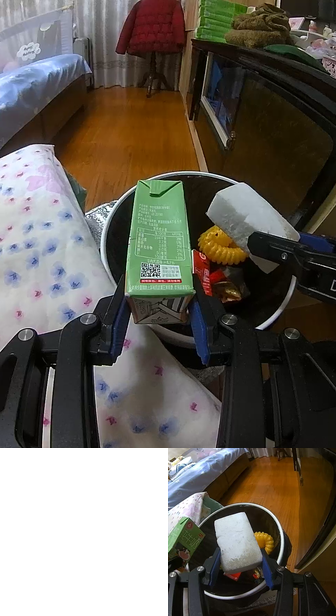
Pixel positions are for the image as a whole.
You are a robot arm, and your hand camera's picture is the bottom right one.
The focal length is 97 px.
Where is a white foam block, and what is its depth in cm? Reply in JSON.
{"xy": [237, 541], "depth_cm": 11.6}
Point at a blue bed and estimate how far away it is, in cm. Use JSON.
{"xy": [200, 479], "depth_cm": 75.9}
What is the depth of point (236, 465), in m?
1.203
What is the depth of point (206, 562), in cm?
8.9
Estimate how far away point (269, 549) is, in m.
0.171
